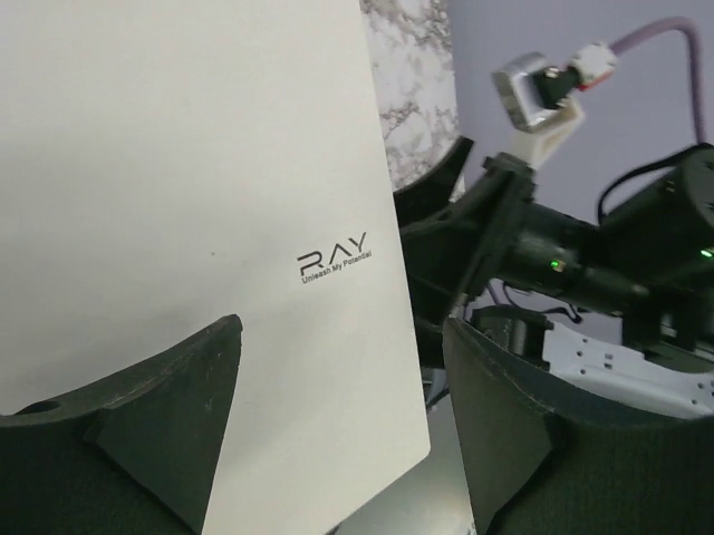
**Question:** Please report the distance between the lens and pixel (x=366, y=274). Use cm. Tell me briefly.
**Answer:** About 22.7 centimeters from the camera.

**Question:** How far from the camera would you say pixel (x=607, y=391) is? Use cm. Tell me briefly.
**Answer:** Depth: 42.7 centimeters.

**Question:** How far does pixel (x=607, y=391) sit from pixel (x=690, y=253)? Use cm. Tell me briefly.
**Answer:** roughly 25.1 centimeters

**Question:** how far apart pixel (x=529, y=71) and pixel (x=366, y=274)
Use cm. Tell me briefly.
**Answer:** approx 14.9 centimeters

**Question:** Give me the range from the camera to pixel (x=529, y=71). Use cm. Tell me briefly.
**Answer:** The camera is 24.6 centimeters from pixel (x=529, y=71).

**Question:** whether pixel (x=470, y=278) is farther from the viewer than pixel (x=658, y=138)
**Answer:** No.

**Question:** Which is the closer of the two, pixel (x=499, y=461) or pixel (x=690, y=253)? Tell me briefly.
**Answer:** Pixel (x=499, y=461) is closest.

